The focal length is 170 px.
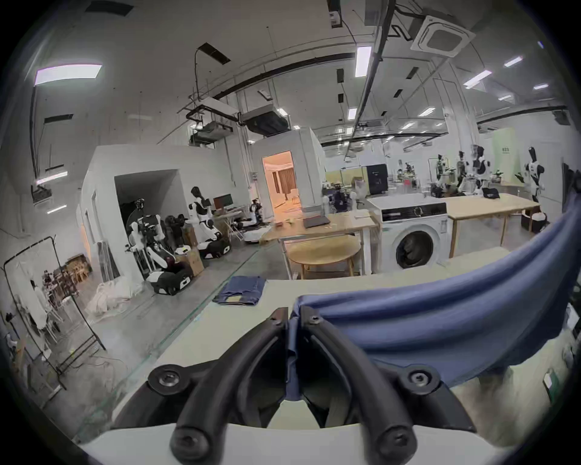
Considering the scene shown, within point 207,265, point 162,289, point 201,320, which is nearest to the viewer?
point 201,320

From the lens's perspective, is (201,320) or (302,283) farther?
(302,283)

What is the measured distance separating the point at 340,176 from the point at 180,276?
21.569 ft

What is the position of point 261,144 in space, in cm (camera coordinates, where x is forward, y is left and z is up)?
(576.5, 106.7, 327.5)

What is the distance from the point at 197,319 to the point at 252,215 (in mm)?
2976

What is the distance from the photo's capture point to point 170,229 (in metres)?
3.690

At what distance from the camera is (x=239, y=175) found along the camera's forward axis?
5.608 m

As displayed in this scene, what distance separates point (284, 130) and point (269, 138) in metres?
0.605

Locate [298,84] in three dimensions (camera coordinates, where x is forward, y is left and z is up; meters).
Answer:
(5.000, -0.293, 5.673)

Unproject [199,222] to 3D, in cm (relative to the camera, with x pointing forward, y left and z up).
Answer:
(324.3, 189.4, 22.7)

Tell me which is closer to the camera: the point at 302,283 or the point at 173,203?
the point at 302,283

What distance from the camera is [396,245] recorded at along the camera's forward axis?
3.747 feet

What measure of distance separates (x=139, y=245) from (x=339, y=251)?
2731 mm

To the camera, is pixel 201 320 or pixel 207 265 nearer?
pixel 201 320

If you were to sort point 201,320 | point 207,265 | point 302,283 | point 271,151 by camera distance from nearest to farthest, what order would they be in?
point 201,320 < point 302,283 < point 207,265 < point 271,151

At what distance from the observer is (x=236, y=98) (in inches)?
171.54

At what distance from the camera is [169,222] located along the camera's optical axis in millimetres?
3698

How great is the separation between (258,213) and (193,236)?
2062 millimetres

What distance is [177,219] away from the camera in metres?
3.663

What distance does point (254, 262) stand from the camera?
2.781 m

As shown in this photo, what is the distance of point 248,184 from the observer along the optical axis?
574.7 centimetres

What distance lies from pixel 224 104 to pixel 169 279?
3.792 meters

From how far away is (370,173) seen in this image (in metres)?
6.645
